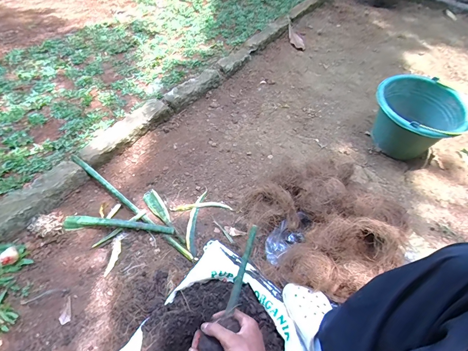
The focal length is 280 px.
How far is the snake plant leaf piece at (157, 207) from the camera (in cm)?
85.2
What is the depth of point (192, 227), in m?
0.828
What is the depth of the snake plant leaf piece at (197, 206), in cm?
86.0
